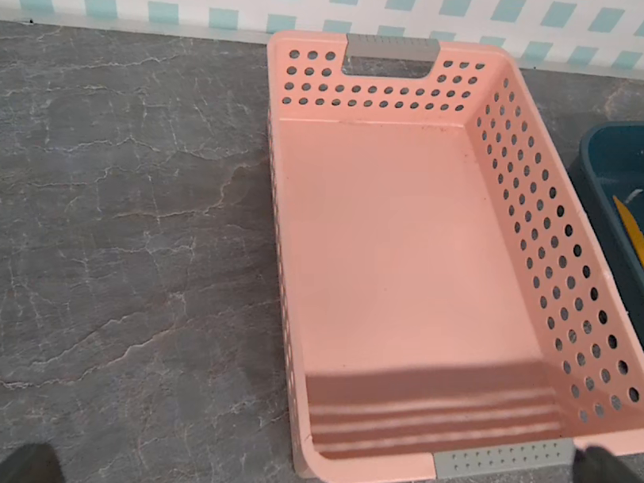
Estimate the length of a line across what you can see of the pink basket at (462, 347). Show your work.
True size ~ 30.0 cm
Opposite edges: (449, 44), (484, 471)
Size in the image = sqrt((484 - 449)**2 + (471 - 44)**2) = 428 px
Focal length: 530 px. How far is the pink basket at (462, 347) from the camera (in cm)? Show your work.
Depth = focal length * true size / size in the image = 530 * 30.0 / 428 = 37.1 cm
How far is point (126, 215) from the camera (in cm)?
39.8
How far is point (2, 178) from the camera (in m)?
0.40
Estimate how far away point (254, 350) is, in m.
0.36
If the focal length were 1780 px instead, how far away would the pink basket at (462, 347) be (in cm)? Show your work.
Depth = focal length * true size / size in the image = 1780 * 30.0 / 428 = 124.8 cm
